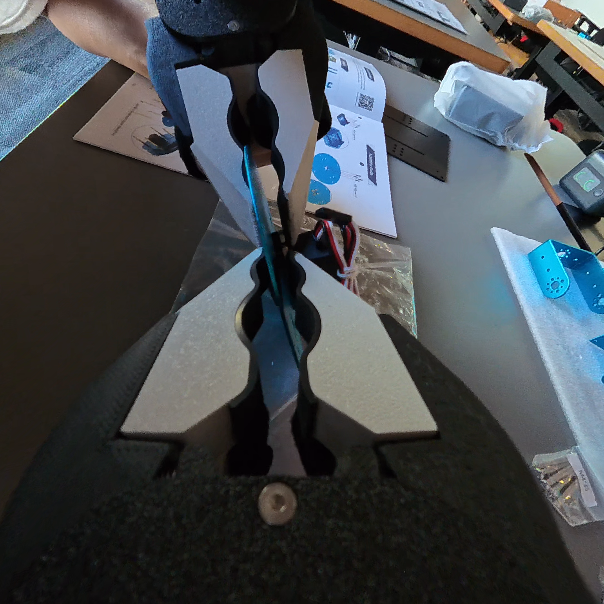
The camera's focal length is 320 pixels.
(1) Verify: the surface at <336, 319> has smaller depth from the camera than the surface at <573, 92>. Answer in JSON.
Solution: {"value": true}
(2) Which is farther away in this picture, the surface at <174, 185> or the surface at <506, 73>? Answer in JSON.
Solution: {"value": "surface at <506, 73>"}
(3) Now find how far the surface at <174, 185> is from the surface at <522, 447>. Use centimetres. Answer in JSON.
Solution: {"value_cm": 31.5}
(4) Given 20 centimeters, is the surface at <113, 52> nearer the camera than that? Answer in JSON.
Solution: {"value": false}
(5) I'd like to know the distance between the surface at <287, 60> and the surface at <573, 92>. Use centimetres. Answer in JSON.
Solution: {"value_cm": 197.0}
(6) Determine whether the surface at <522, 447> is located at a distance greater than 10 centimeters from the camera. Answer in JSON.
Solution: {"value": true}
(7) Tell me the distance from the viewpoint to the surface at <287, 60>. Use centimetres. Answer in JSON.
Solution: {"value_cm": 15.7}
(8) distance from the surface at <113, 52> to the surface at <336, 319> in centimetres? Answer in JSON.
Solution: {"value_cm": 35.9}
